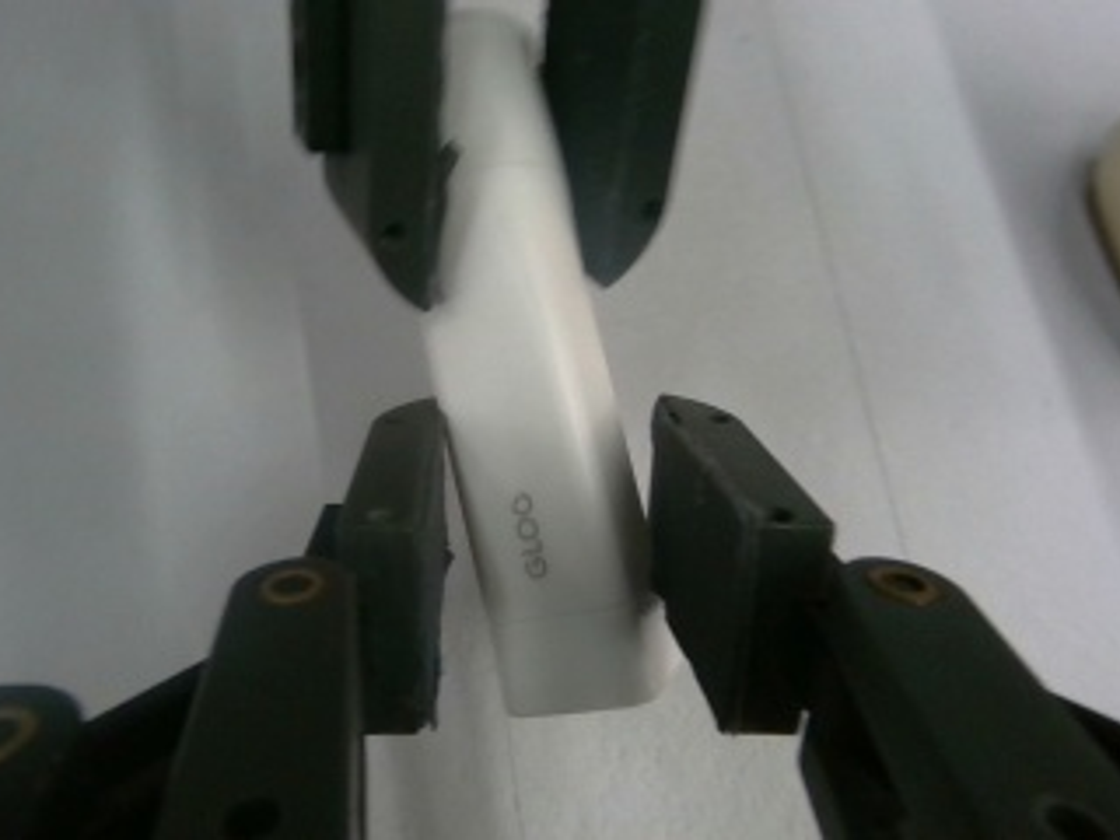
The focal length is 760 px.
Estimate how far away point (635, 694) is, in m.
0.08
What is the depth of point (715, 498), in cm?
7.4
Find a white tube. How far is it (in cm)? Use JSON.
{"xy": [551, 509], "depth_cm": 9.1}
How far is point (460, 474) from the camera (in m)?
0.09
